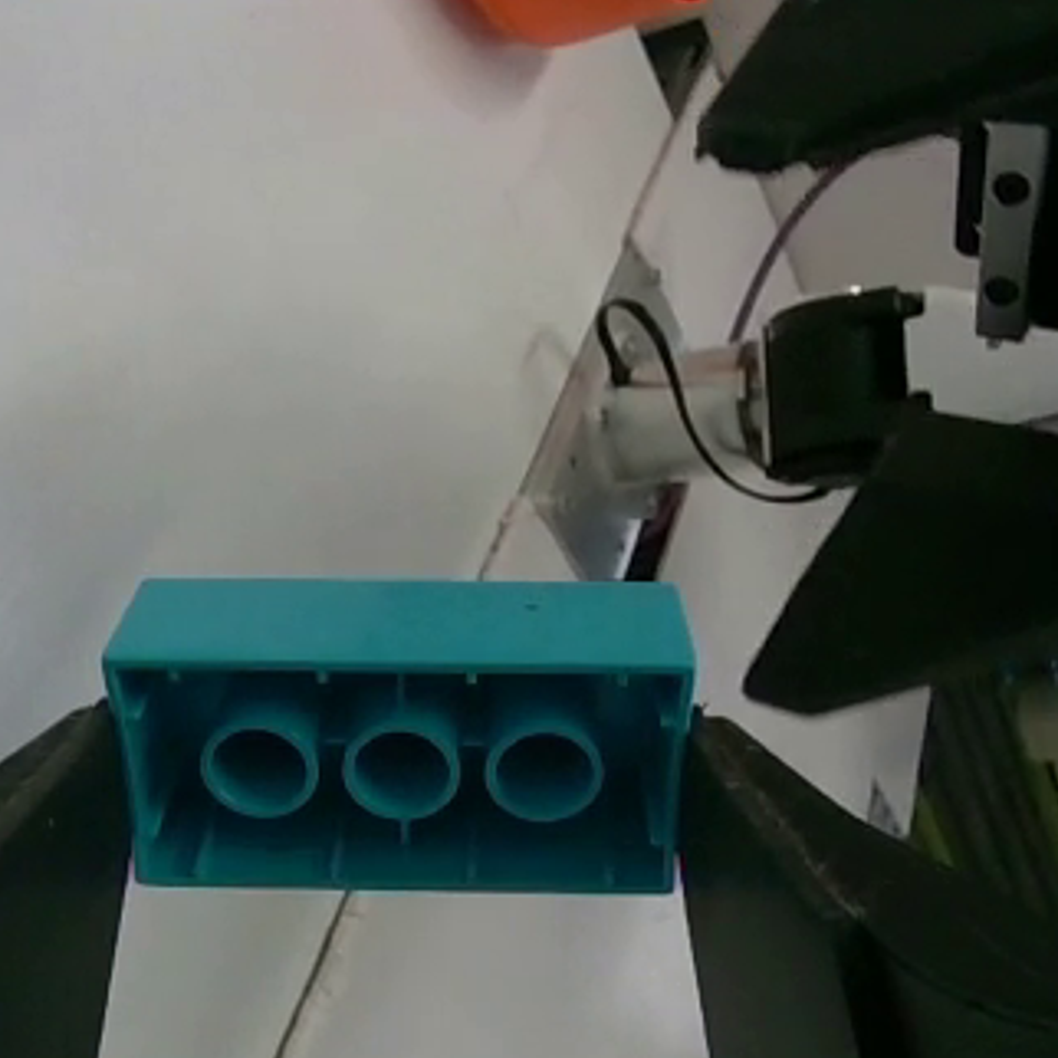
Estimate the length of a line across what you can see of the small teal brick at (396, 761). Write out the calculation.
Real span ≈ 3.6 cm
Edges: (394, 889), (399, 584)
Span in the image = sqrt((399 - 394)^2 + (889 - 584)^2) = 305 px
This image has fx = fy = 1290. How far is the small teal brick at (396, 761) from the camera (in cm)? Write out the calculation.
Depth = focal length * real span / span in the image = 1290 * 3.6 / 305 = 15.2 cm
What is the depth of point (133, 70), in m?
0.420
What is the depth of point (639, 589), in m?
0.150
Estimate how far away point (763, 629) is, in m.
0.837
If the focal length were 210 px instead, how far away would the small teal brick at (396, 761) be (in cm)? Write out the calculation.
Depth = focal length * real span / span in the image = 210 * 3.6 / 305 = 2.5 cm
